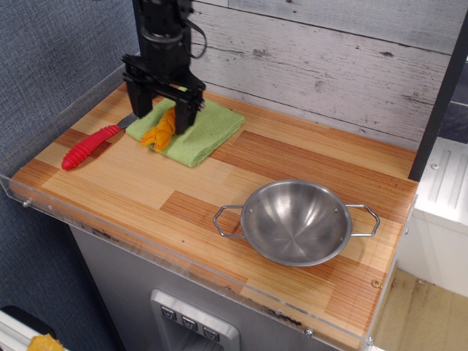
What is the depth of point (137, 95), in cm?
49.4
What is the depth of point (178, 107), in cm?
47.1
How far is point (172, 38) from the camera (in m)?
0.430
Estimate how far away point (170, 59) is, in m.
0.448
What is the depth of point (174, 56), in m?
0.453
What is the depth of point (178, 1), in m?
0.408
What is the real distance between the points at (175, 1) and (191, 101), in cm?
10.0
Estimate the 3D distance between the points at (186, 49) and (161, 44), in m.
0.045
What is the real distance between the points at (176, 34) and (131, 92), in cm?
9.1
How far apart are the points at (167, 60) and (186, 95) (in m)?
0.041
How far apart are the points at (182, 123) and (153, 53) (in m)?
0.080
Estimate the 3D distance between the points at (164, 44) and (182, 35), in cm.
2.7
